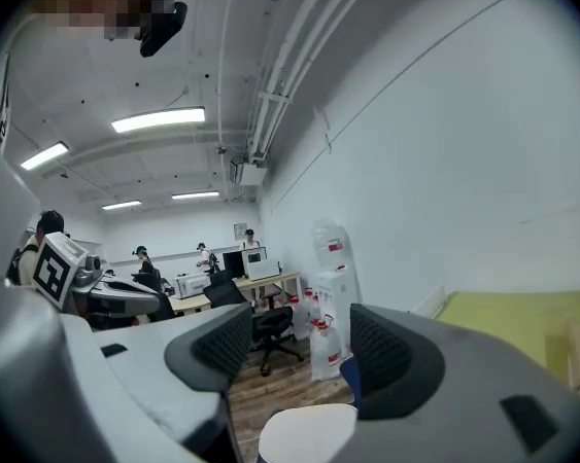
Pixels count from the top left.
Q: Which is farther out, the spot at pixel column 339, row 128 or the spot at pixel column 186, row 213?
A: The spot at pixel column 186, row 213.
Q: Which is farther out, the spot at pixel column 164, row 217 or the spot at pixel column 329, row 308?
A: The spot at pixel column 164, row 217.
Q: Which is farther out, the spot at pixel column 321, row 263 or the spot at pixel column 169, row 261?
A: The spot at pixel column 169, row 261.
Q: Next, the distance between the spot at pixel column 164, row 217 and the spot at pixel column 339, row 128. Measure in metres.
A: Approximately 6.33m.
Q: Give me the depth of the spot at pixel column 404, row 141. Measure in metres.
A: Approximately 0.82m.
Q: How much is the distance from the spot at pixel column 169, row 261 to the spot at pixel column 329, row 308 in metres?
A: Approximately 5.92m.
